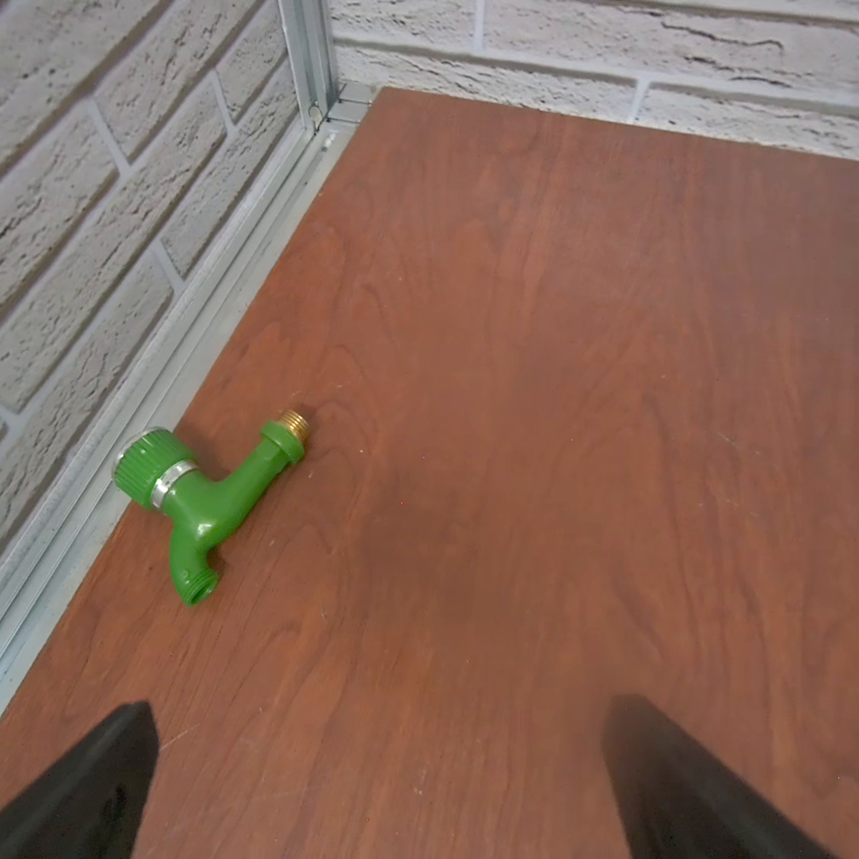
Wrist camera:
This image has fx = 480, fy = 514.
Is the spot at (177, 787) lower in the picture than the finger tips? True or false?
true

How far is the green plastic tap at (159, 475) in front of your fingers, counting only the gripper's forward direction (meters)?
approx. 0.157 m

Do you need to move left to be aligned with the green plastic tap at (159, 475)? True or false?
true

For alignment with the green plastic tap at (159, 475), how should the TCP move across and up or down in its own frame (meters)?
left: 0.120 m, down: 0.043 m

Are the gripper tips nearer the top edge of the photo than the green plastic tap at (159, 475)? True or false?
false

